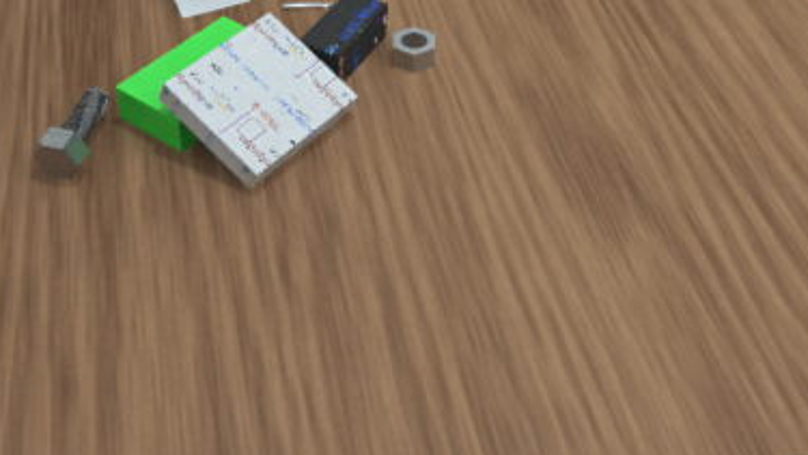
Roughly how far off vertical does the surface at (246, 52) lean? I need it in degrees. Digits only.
66

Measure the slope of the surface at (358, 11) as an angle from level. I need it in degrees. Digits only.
1

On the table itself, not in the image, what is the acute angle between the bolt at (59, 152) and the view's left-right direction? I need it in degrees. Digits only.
77

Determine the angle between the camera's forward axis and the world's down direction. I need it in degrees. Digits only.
46

